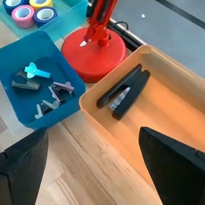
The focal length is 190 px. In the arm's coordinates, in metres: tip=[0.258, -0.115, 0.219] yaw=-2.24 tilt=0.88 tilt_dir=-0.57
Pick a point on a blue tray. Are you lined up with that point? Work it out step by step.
Blue tray: at (7, 62)
Spot straight below the gripper: (101, 181)
Error right in the image ≈ -0.189 m
Error up in the image ≈ 0.232 m
Image right, in the arm's axes = (cos(yaw), sin(yaw)) = (cos(-2.24), sin(-2.24)) = (-0.620, -0.784)
Image up, in the arm's axes = (-sin(yaw), cos(yaw)) = (0.784, -0.620)
Move = error right × image right + error up × image up = -0.189 × (-0.620, -0.784) + 0.232 × (0.784, -0.620) = (0.299, 0.004) m
New position = tip + move = (0.258, -0.115) + (0.299, 0.004) = (0.557, -0.111) m
Distance to move = √(0.299² + 0.004²) = 0.299 m
Lined up (within 0.02 m)? 0.299 ≥ 0.02, so no
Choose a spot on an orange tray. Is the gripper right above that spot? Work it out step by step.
Orange tray: at (189, 114)
Spot straight below the gripper: (101, 181)
Error right in the image ≈ 0.172 m
Error up in the image ≈ 0.116 m
Image right, in the arm's axes = (cos(yaw), sin(yaw)) = (cos(-2.24), sin(-2.24)) = (-0.620, -0.784)
Image up, in the arm's axes = (-sin(yaw), cos(yaw)) = (0.784, -0.620)
Move = error right × image right + error up × image up = 0.172 × (-0.620, -0.784) + 0.116 × (0.784, -0.620) = (-0.016, -0.207) m
New position = tip + move = (0.258, -0.115) + (-0.016, -0.207) = (0.242, -0.322) m
Distance to move = √((-0.016)² + (-0.207)²) = 0.208 m
Lined up (within 0.02 m)? 0.208 ≥ 0.02, so no
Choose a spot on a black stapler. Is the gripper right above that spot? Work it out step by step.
Black stapler: at (125, 93)
Spot straight below the gripper: (101, 181)
Error right in the image ≈ 0.052 m
Error up in the image ≈ 0.150 m
Image right, in the arm's axes = (cos(yaw), sin(yaw)) = (cos(-2.24), sin(-2.24)) = (-0.620, -0.784)
Image up, in the arm's axes = (-sin(yaw), cos(yaw)) = (0.784, -0.620)
Move = error right × image right + error up × image up = 0.052 × (-0.620, -0.784) + 0.150 × (0.784, -0.620) = (0.085, -0.134) m
New position = tip + move = (0.258, -0.115) + (0.085, -0.134) = (0.343, -0.249) m
Distance to move = √(0.085² + (-0.134)²) = 0.159 m
Lined up (within 0.02 m)? 0.159 ≥ 0.02, so no
